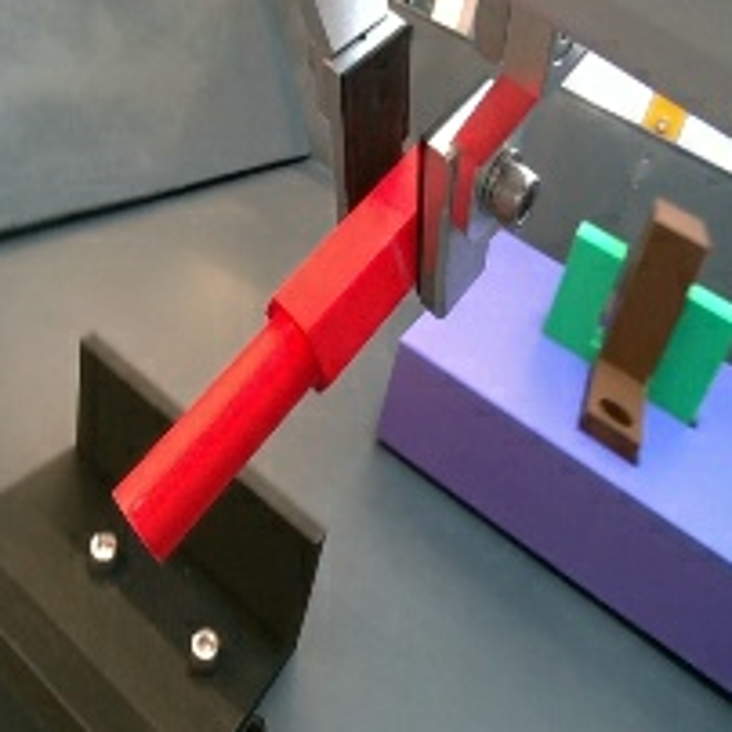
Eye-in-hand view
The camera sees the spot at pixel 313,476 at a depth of 0.296m.
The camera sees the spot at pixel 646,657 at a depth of 0.282m.
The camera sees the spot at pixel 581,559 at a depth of 0.292m.
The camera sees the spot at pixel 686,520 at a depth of 0.271m.
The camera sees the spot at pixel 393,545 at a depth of 0.281m.
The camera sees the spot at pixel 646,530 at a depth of 0.272m.
